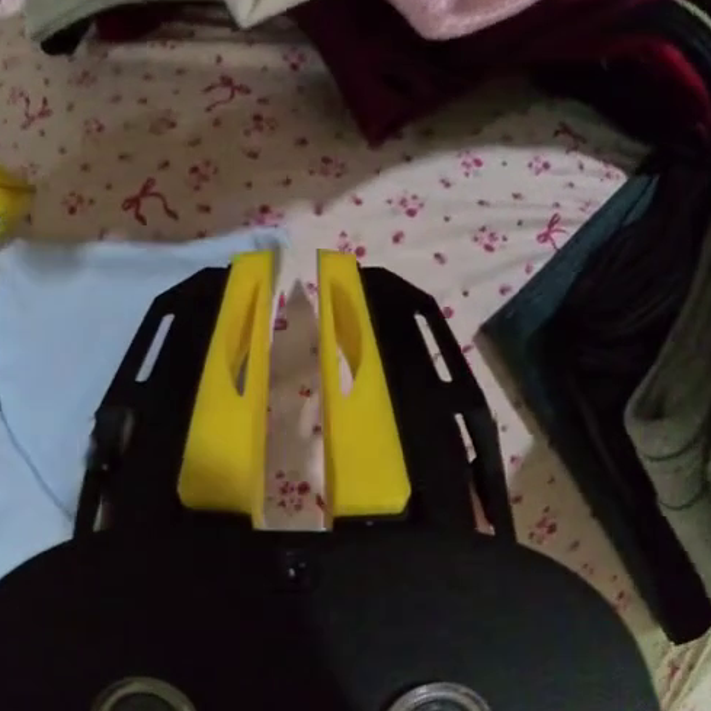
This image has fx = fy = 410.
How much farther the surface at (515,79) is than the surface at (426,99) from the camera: 7.9 cm.
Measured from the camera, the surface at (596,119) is 25.2 cm away.
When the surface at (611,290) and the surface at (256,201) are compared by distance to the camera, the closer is the surface at (611,290).
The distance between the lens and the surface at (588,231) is 22.5 cm.
